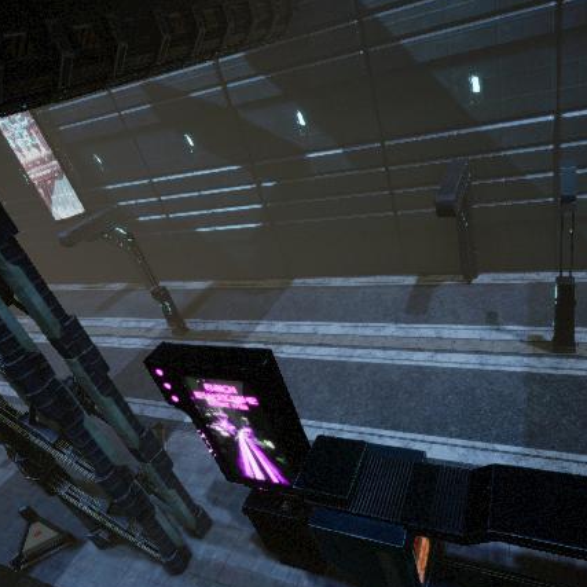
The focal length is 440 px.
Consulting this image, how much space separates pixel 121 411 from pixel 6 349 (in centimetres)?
259

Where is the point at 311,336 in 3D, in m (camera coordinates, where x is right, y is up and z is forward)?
(0.80, -1.70, 17.53)

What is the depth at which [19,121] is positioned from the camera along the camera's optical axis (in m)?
24.1

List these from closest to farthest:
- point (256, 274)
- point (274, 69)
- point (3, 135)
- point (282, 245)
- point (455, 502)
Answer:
point (455, 502)
point (274, 69)
point (282, 245)
point (256, 274)
point (3, 135)

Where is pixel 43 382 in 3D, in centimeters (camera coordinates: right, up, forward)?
(-421, -153, 798)

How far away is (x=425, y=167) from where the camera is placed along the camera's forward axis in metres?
16.2

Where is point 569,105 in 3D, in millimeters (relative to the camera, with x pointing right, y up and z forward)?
(8891, 6041, 13312)

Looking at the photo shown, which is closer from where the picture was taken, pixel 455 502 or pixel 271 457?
pixel 455 502

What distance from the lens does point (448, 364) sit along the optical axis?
1386cm

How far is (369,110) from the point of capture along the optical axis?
53.2ft

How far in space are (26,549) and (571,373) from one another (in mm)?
15841

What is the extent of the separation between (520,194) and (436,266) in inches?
180

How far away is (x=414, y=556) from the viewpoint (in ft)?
24.3

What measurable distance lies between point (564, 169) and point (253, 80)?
39.1 feet

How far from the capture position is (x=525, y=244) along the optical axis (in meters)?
16.3

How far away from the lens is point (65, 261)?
30.0 m

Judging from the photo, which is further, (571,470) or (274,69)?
(274,69)

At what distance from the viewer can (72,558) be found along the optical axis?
12.2 m

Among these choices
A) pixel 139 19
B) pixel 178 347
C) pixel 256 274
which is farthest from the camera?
pixel 256 274

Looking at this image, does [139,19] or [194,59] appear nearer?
[139,19]

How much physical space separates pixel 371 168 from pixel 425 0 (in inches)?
228

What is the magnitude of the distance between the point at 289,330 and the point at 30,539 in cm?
1037

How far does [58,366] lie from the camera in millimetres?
21619
